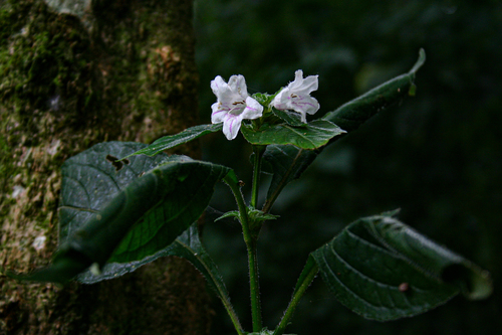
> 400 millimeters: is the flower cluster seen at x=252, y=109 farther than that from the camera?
no
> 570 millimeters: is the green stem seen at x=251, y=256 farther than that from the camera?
no
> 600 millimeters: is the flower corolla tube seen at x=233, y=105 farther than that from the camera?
no
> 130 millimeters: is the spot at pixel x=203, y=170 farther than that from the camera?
yes
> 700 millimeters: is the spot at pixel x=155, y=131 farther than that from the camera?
no
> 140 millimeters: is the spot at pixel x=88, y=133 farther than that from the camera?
yes
